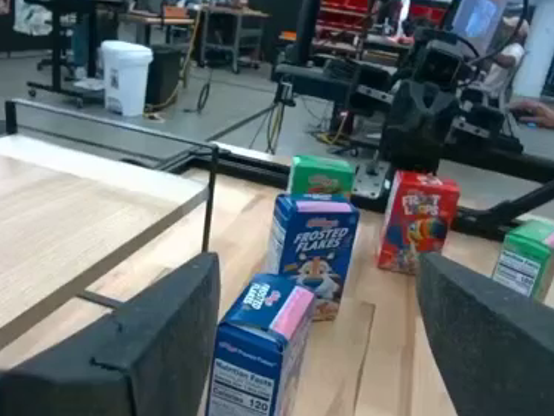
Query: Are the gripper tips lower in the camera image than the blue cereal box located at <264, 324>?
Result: No.
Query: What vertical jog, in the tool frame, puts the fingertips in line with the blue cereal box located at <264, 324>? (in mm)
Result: It's 105 mm down in the gripper's frame.
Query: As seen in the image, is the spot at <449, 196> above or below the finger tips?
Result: The spot at <449, 196> appears above the finger tips in the image.
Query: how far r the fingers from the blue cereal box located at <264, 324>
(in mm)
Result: Distance is 165 mm.
